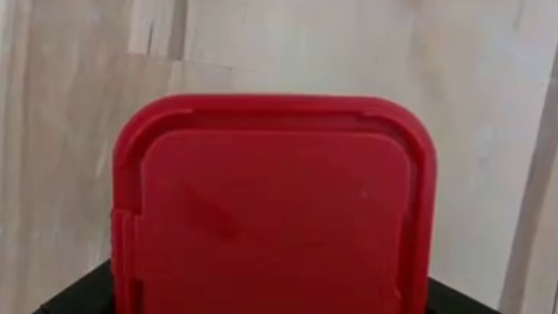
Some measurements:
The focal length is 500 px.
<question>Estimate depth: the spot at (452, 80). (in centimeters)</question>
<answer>16.8 centimeters</answer>
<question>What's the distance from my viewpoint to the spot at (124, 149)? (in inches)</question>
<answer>2.7 inches</answer>
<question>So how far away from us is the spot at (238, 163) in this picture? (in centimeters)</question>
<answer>7.0 centimeters</answer>
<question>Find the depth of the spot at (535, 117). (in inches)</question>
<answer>6.8 inches</answer>
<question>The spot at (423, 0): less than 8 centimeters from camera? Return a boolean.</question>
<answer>False</answer>
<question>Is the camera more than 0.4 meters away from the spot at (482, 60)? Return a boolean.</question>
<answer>False</answer>
